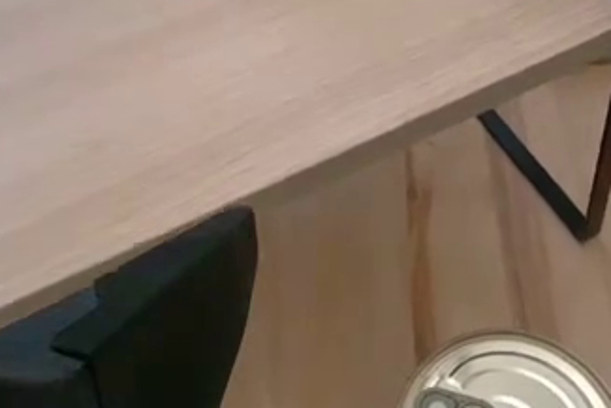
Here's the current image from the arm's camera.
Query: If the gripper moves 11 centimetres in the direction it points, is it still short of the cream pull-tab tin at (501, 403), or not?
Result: no
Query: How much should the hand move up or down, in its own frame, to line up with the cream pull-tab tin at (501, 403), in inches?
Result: down 4.6 inches
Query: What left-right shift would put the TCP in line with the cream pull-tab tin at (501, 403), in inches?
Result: right 1.4 inches
